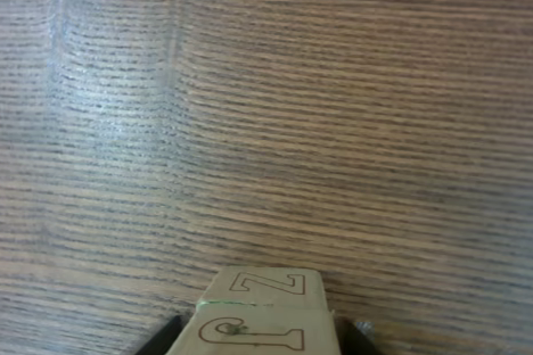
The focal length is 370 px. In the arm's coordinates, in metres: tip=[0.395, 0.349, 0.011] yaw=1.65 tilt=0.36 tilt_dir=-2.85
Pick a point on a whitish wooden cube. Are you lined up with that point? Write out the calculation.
Whitish wooden cube: pixel (271, 340)
Going straight down, the gripper lands at: (267, 302)
Error right in the picture ≈ 0.004 m
Error up in the picture ≈ 0.010 m (measured in the arm's xy plane; from this camera angle, the point appears below the landing spot)
Picture right, in the arm's axes = (cos(yaw), sin(yaw)) = (cos(1.65), sin(1.65)) = (-0.079, 0.997)
Picture up, in the arm's axes = (-sin(yaw), cos(yaw)) = (-0.997, -0.079)
Move = error right × picture right + error up × picture up = 0.004 × (-0.079, 0.997) + 0.010 × (-0.997, -0.079) = (-0.010, 0.003) m
Goal = tip + move = (0.395, 0.349) + (-0.010, 0.003) = (0.385, 0.352) m
Distance to move = √((-0.010)² + 0.003²) = 0.010 m
Lined up (within 0.02 m)? 0.010 < 0.02, so yes
